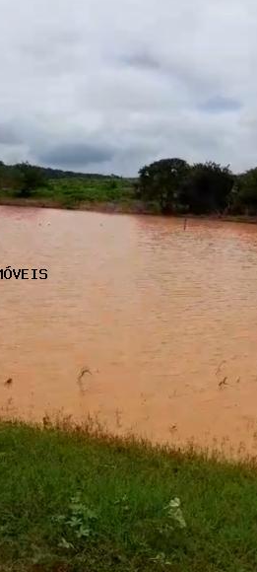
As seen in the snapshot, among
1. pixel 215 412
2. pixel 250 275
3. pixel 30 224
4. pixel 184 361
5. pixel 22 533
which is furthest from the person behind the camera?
pixel 30 224

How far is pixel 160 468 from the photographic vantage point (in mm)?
3589

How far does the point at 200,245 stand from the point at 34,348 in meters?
14.0

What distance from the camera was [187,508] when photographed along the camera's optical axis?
278 cm

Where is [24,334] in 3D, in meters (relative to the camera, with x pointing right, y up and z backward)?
(-1.33, -0.62, -8.20)

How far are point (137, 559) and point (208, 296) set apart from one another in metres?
9.66

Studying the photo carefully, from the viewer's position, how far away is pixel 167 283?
1304 cm

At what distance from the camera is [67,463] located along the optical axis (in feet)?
11.5

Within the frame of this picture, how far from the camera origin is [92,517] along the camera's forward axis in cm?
256

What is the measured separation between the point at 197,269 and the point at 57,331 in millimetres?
7503

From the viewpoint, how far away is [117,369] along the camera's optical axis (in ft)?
22.5

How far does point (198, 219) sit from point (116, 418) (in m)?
22.6

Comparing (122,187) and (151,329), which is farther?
(122,187)

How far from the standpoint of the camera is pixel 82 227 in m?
25.3

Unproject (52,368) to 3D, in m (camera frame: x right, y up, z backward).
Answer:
(-0.80, -0.86, -6.74)

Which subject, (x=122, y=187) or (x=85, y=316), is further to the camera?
(x=122, y=187)

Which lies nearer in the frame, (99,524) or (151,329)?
(99,524)

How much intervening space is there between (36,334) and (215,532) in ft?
19.3

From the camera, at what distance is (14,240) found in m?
18.6

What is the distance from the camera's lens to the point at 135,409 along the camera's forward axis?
5614 mm

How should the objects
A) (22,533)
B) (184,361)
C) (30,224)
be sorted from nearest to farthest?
(22,533)
(184,361)
(30,224)

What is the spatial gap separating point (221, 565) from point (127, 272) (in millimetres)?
12031

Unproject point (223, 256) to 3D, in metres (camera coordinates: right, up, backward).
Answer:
(2.69, 0.83, -18.09)
